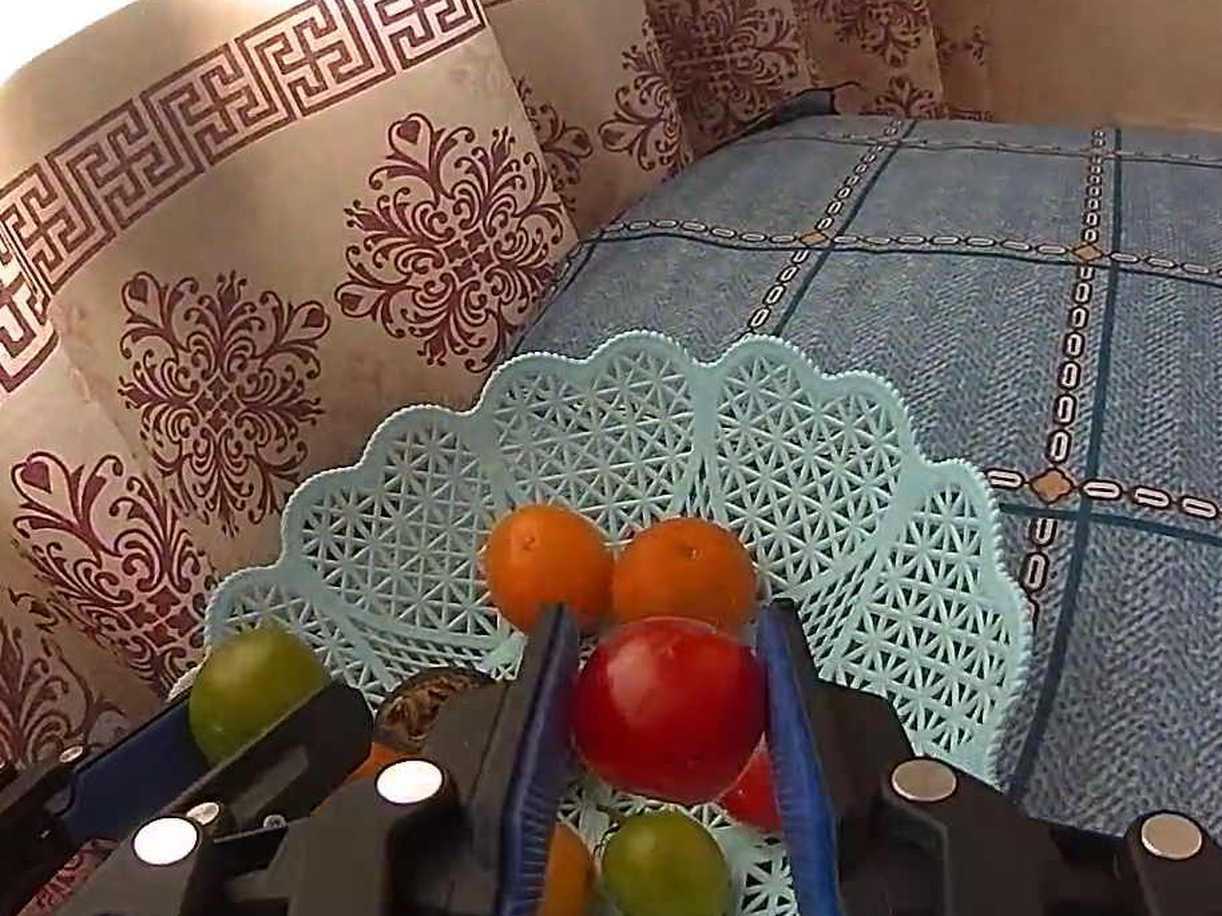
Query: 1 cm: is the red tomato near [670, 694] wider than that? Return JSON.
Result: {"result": true}
